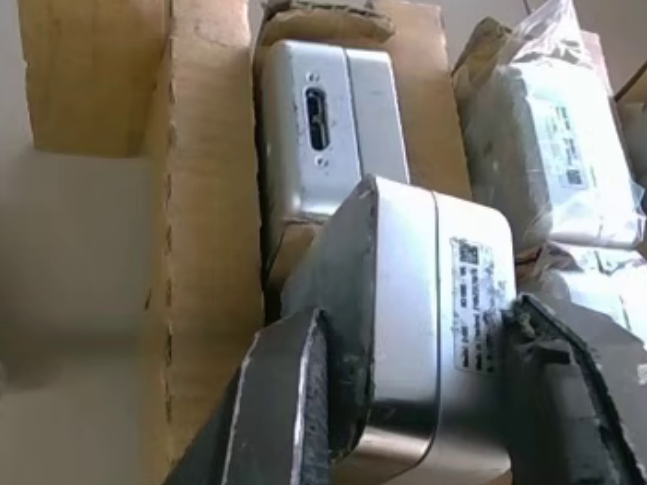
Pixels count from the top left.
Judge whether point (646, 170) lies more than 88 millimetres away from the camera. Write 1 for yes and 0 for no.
1
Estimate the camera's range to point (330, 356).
About 93 millimetres
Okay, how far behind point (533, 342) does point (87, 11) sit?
About 54 millimetres
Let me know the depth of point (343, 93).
About 141 millimetres
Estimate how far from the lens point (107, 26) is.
About 141 millimetres
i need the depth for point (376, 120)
About 142 millimetres
